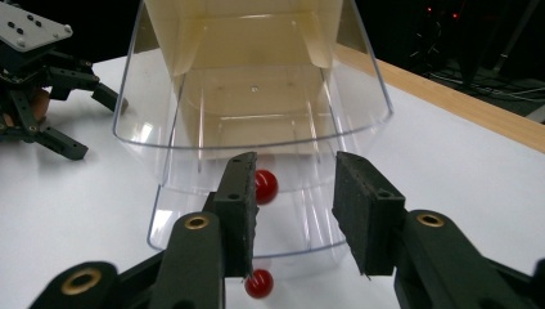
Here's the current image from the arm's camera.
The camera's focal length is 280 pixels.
Question: Less than 390 cm from the camera: is that where point (512, 19) is? True or false?
Answer: True.

Question: Point (406, 117) — depth? Round it.
Answer: Close to 34 cm.

Question: Tell which is farther away: point (99, 63) or point (271, 126).
Answer: Point (99, 63), I'd say.

